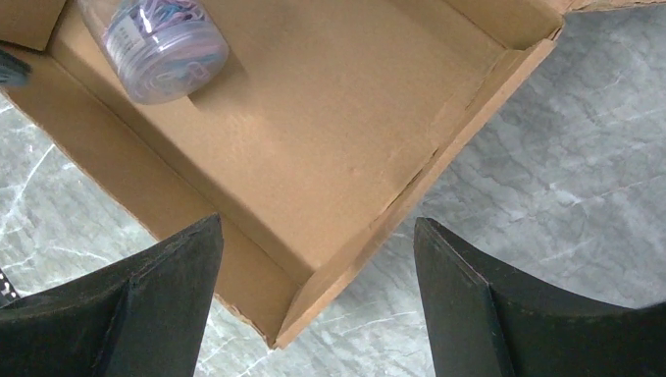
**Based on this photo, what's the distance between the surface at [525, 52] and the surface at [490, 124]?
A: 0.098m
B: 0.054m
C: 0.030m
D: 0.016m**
B

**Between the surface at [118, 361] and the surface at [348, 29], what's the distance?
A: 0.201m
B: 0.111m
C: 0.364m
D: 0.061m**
A

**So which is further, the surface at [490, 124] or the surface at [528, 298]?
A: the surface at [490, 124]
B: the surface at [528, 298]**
A

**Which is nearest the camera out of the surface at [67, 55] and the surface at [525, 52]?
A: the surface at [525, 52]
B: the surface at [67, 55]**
A

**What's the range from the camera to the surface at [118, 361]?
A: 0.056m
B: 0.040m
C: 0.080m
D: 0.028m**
C

